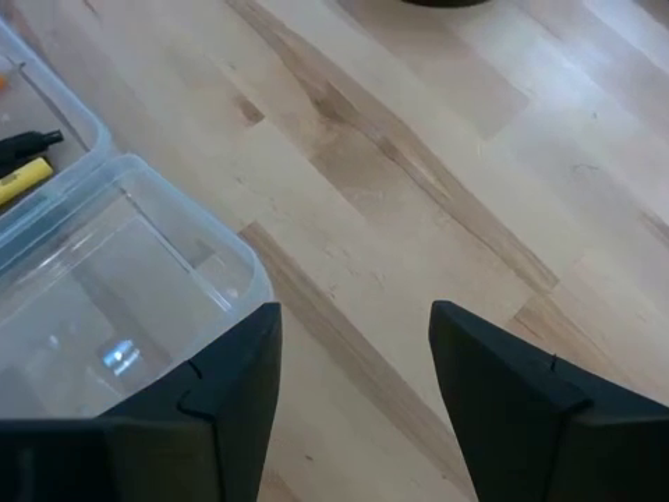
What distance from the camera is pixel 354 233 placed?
0.242m

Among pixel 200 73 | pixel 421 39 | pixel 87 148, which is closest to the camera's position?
pixel 87 148

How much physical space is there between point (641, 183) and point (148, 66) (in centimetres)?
29.7

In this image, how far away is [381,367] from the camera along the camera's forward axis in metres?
0.223

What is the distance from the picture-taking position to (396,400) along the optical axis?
0.720 ft

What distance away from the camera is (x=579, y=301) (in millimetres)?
244

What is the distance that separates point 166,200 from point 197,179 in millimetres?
20

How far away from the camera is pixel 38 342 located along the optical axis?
209 mm

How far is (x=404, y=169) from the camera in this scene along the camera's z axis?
0.840 feet

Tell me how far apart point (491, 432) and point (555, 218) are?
20.9 cm

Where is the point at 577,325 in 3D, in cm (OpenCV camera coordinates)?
(12.8, 3.9, 24.0)

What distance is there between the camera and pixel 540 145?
27.0 centimetres

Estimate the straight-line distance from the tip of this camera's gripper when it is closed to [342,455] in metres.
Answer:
0.126

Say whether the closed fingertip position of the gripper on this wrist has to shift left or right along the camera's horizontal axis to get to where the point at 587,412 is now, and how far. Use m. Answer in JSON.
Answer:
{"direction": "right", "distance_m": 0.025}

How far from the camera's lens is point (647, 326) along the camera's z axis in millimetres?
244

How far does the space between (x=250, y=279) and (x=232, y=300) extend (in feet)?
0.045

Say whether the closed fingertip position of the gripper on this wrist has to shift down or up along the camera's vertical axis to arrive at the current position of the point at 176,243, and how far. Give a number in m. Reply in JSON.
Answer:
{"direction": "up", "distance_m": 0.022}

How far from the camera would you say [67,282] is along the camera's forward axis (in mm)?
218

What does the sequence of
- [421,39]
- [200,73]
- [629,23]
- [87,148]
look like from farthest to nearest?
1. [629,23]
2. [421,39]
3. [200,73]
4. [87,148]

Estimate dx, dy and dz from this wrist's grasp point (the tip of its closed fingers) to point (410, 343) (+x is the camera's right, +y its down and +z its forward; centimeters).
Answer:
(3.0, 2.8, 11.9)

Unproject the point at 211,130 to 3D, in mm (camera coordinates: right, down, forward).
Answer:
(-69, -67, 251)

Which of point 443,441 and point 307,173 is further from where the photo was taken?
point 307,173

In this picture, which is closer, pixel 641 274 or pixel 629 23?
pixel 641 274

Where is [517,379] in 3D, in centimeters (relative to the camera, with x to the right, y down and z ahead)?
(2.8, 2.0, 7.0)

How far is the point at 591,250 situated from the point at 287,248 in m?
0.168

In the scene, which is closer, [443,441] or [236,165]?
[443,441]

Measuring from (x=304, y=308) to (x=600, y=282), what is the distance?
0.530ft
